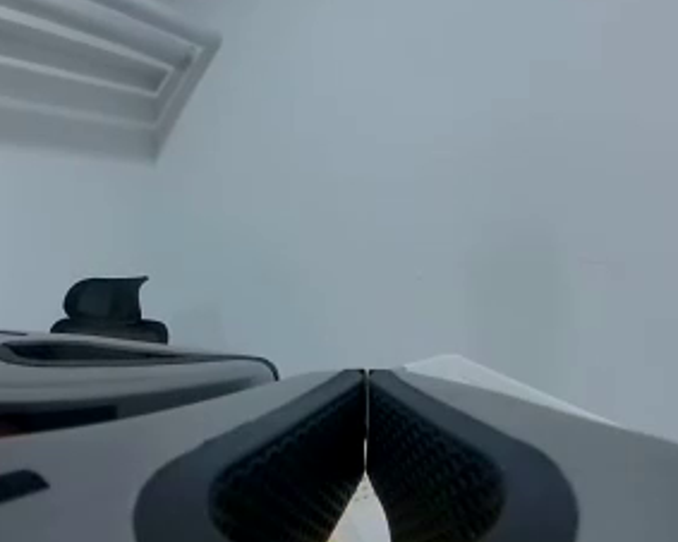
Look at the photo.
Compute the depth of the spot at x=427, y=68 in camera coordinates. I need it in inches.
About 35.2 inches from the camera.

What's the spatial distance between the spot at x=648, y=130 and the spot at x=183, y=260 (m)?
roughly 1.714 meters

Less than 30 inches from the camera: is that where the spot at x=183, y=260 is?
No

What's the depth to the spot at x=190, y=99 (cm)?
Roughly 144.6 centimeters.

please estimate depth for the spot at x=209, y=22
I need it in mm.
Depth: 1337 millimeters.

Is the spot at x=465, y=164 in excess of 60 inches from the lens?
No

